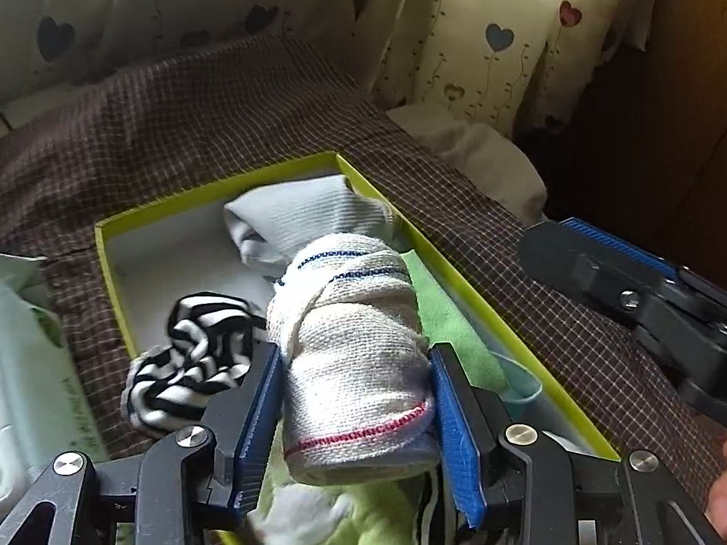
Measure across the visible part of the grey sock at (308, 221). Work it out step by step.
Real size ≈ 8.1 cm
Edge pixels: (233, 241), (383, 202)
Size in the image = √((383 - 233)² + (241 - 202)²) = 155 px
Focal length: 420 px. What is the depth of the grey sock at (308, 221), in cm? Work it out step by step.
Distance from the camera = focal length · real size / size in the image = 420 · 8.1 / 155 = 21.9 cm
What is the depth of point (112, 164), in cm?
24.4
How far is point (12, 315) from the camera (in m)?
0.130
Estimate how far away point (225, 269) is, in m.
0.224
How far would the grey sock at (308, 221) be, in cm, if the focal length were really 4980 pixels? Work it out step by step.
Distance from the camera = focal length · real size / size in the image = 4980 · 8.1 / 155 = 260.2 cm
